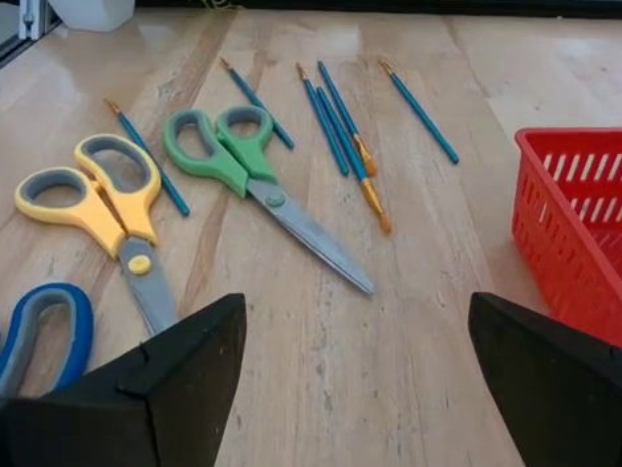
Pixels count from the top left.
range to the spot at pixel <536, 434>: 7.9 centimetres
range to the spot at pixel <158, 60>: 39.7 centimetres
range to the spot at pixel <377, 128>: 31.4 centimetres
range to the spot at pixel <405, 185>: 26.6 centimetres
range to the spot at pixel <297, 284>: 20.8 centimetres
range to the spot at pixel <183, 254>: 22.1 centimetres
